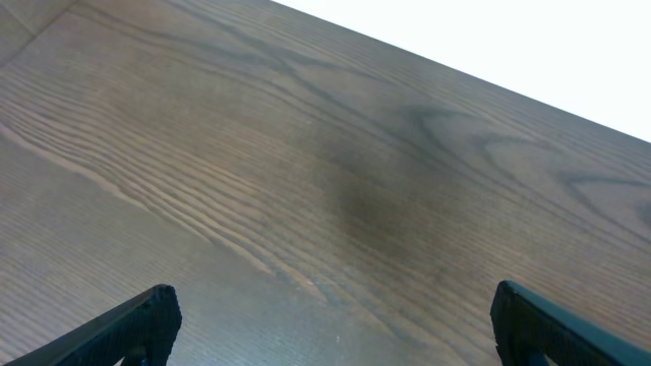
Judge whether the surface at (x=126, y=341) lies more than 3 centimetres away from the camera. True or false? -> true
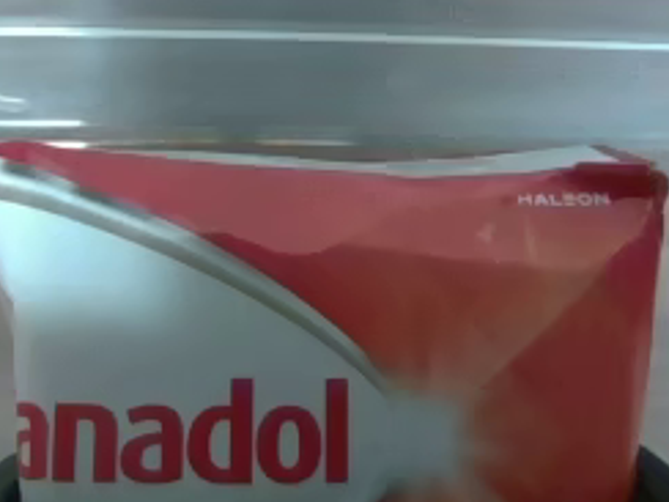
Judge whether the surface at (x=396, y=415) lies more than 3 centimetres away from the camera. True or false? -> true
